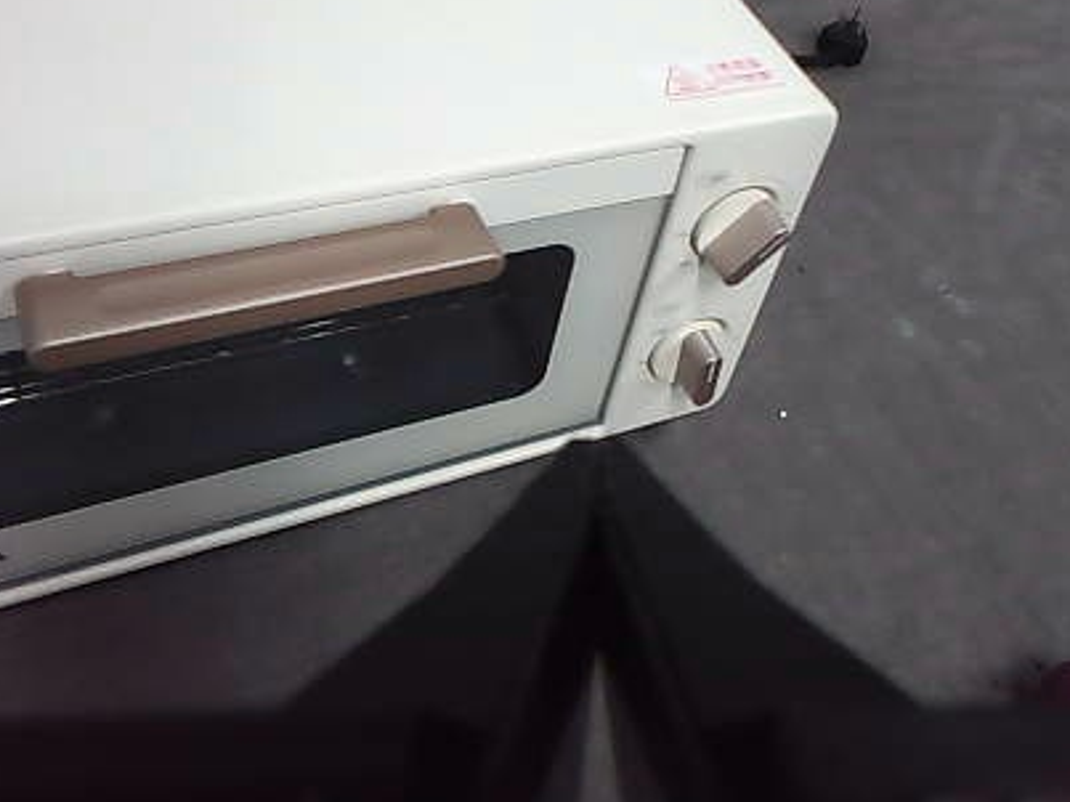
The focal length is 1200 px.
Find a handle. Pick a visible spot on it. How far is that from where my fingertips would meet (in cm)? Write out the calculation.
Where the fingertips would meet: at (603, 525), depth ≈ 12.3 cm
Handle: at (157, 306), depth ≈ 32.8 cm
Ahead = object depth − fingertip depth = 32.8 − 12.3 = 20.5 cm
Right of the fingertips ≈ -11.9 cm
Down from the fingertips ≈ -1.0 cm
Distance = √(ahead² + right² + down²) = √(20.5² + (-11.9)² + (-1.0)²) = 23.7 cm
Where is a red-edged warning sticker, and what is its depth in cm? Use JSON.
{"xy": [723, 75], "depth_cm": 43.4}
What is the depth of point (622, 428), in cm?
53.6
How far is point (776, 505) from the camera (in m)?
0.56
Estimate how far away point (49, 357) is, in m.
0.32
